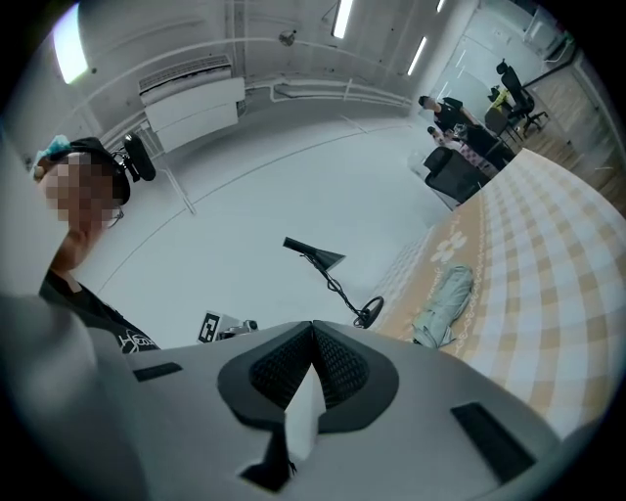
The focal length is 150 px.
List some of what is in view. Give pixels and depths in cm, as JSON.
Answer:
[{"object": "umbrella", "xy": [444, 302], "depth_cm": 24.6}]

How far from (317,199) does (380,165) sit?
1089 mm

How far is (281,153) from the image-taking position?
1.398 metres

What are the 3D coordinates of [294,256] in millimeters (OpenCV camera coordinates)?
(-116, 54, 976)

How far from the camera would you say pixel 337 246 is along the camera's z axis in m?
1.063

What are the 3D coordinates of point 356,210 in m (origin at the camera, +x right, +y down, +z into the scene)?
(0.381, -0.327, 1.229)

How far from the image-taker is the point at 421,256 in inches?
25.65

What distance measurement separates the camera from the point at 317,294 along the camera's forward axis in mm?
903

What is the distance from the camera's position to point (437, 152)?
99.9 centimetres

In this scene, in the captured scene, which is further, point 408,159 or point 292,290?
point 408,159

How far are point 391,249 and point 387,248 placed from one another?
39mm

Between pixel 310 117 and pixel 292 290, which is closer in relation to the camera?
pixel 292 290

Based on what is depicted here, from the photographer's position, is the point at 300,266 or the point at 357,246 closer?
the point at 300,266

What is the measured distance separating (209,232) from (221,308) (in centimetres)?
54.4

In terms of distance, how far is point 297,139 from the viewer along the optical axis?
156.1cm

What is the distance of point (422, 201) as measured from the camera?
1.501 metres

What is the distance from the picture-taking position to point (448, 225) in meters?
0.601

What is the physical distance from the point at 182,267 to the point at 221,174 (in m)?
0.896
